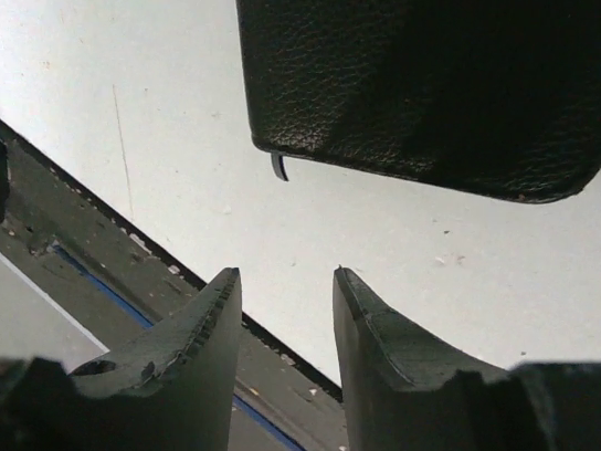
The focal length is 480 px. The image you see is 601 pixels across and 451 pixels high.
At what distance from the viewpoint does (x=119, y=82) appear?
0.209 metres

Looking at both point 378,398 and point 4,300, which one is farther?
point 4,300

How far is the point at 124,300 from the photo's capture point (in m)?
0.292

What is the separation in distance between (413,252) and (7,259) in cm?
31.4

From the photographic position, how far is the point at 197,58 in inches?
7.18

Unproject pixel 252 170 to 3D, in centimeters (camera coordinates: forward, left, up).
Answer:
(19.5, 2.0, 2.2)

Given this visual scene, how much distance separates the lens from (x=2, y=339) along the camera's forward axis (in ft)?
1.463

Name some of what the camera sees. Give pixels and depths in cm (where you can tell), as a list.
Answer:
- pale worktop (148, 100): 20.6 cm
- black zip case (446, 66)

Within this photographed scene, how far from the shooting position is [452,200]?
0.158 metres

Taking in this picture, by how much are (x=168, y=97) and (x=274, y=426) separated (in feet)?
0.618

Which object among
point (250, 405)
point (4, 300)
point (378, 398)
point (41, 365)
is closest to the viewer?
point (41, 365)

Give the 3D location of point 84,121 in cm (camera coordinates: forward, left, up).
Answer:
(23.4, 10.8, 5.2)

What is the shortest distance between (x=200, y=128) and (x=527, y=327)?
14.6 centimetres

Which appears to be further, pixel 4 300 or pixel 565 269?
pixel 4 300

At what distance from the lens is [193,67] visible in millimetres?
185

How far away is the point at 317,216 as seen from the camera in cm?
18.9

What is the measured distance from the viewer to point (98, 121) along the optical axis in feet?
0.751

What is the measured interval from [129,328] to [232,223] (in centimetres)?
13.5
